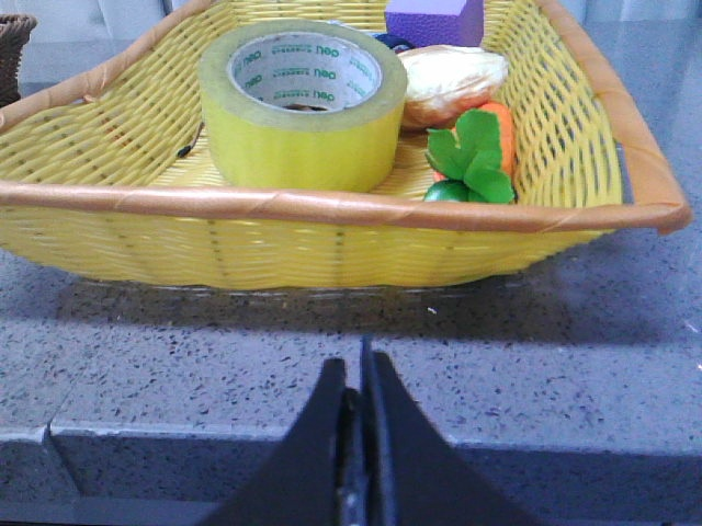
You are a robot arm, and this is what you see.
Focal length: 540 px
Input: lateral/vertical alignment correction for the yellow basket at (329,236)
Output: 1.0cm to the left, then 0.6cm up
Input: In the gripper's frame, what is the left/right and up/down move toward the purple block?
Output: 5.7cm to the right, then 8.9cm up
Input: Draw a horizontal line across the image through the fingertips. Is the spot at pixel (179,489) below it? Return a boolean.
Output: true
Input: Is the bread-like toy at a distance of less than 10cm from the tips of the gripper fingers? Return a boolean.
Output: false
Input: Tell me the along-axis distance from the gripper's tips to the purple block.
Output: around 33.7cm
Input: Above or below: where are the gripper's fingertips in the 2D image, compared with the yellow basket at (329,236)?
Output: below
